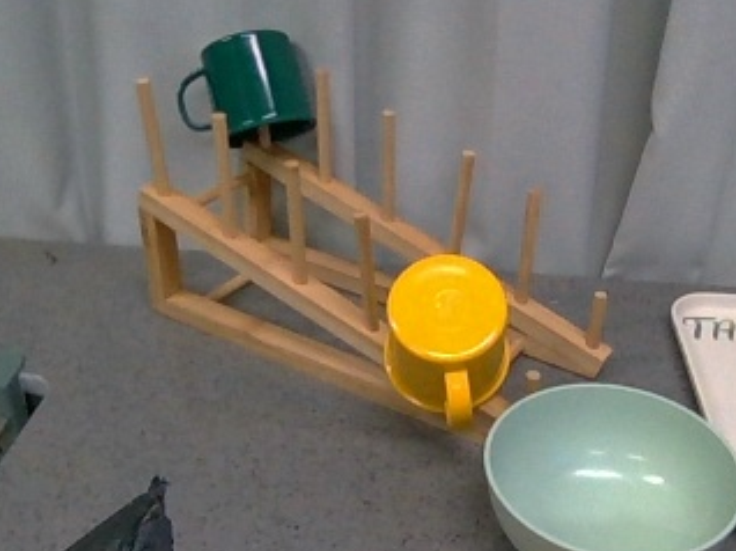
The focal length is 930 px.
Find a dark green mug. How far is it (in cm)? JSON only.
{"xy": [251, 68], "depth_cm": 65.7}
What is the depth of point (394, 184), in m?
0.73
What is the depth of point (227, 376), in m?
0.63
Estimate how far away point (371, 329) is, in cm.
58.3
